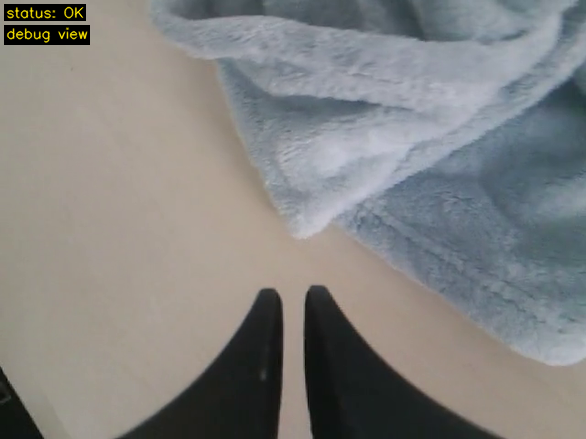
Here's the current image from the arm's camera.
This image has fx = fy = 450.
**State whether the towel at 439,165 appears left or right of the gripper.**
right

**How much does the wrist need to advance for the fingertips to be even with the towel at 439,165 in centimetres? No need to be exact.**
11

